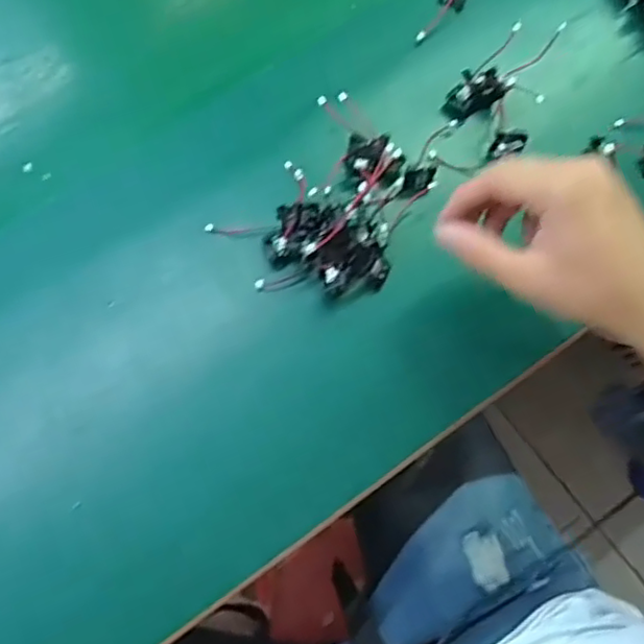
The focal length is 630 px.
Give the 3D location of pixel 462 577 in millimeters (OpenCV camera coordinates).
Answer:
(106, 195, 486)

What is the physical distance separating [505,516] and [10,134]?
0.490m

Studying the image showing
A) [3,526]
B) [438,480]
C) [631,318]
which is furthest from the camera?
[438,480]

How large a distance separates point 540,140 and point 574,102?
0.036 meters

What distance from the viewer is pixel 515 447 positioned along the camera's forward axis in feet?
3.869

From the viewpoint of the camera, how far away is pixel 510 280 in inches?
14.26

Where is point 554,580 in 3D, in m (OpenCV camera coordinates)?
(0.185, 0.207, 0.514)

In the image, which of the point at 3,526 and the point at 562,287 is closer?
the point at 562,287

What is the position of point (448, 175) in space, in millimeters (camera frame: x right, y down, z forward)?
(89, -105, 460)

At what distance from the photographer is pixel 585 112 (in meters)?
0.508

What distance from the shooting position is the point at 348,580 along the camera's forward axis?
53.5cm

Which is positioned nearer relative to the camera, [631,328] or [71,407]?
[631,328]

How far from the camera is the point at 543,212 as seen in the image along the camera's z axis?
345mm

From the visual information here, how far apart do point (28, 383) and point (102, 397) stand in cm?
5.1

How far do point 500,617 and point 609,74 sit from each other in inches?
16.89

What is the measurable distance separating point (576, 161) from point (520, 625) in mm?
345

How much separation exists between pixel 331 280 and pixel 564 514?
0.914 m

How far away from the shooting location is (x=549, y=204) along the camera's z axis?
0.343 metres

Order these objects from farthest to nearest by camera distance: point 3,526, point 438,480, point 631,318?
point 438,480 → point 3,526 → point 631,318

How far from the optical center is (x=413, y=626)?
1.564ft

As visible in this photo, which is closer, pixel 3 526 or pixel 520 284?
pixel 520 284

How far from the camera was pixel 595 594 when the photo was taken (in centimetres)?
51.2

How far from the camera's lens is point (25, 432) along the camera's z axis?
16.21 inches
